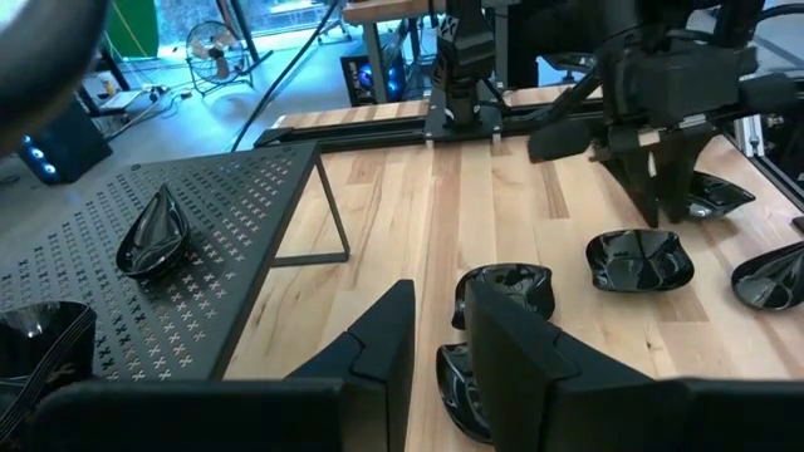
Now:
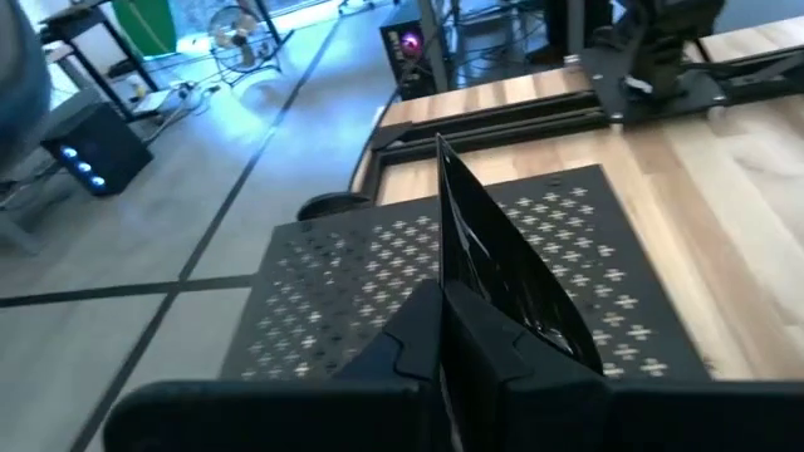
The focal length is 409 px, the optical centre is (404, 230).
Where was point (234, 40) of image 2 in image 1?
[210, 53]
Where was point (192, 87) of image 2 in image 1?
[165, 91]
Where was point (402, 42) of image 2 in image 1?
[360, 72]
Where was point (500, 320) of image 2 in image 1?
on the gripper
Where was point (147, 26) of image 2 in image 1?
[129, 30]
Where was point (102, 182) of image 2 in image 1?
[54, 170]
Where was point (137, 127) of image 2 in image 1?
[101, 122]
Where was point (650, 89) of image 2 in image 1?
[453, 117]
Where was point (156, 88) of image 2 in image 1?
[127, 88]
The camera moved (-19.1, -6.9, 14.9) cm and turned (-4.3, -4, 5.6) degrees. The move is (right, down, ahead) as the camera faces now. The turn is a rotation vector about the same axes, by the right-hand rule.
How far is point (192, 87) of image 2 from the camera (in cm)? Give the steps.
Match in image 1: (165, 91)
Lens distortion: small
Corrected for the turn = (165, 91) rotated by (4.3, 4, -5.6) degrees = (183, 85)
Disparity in x = 183 − 192 = -9 px, too small to triangulate
Depth ≈ 383.1 cm
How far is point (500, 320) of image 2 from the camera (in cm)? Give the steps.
Match in image 1: it moves with the camera, so can't triangulate
Depth ≈ 7.9 cm
